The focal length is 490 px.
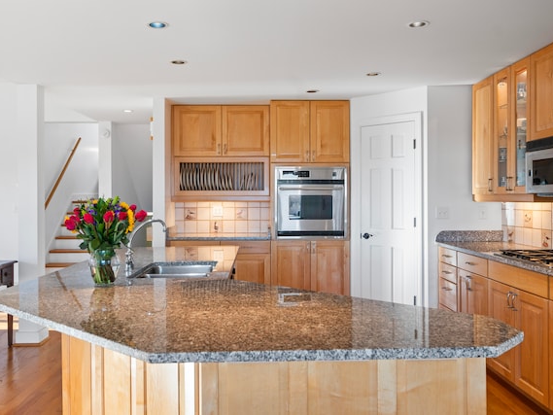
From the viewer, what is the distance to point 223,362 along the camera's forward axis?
128 cm

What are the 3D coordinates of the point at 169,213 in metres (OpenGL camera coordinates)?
(-1.14, -0.06, -5.25)

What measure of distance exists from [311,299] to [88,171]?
7.57m

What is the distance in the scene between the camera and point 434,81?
429cm

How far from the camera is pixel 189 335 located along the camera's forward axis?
1.42 m

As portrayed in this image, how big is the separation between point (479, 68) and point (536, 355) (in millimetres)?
2163

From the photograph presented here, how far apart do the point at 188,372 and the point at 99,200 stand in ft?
3.67

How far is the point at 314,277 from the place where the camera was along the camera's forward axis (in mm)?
5207

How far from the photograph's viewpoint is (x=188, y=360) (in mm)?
1265

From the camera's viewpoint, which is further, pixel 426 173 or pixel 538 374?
pixel 426 173

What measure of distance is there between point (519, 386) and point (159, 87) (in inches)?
146

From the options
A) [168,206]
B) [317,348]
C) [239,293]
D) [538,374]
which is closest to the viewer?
[317,348]

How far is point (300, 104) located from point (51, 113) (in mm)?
3788

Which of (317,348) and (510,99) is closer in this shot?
(317,348)

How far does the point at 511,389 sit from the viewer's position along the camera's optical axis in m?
3.33

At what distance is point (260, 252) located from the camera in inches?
204

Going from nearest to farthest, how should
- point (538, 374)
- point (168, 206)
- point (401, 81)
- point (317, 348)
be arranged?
point (317, 348), point (538, 374), point (401, 81), point (168, 206)

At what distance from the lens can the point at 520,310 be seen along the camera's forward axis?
10.1ft

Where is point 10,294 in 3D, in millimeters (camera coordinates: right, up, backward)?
(-1128, -371, -2077)

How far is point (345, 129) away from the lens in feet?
17.1

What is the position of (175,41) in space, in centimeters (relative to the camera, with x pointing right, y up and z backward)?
(-65, 108, -319)

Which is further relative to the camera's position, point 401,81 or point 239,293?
point 401,81

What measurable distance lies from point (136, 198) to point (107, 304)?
677 cm
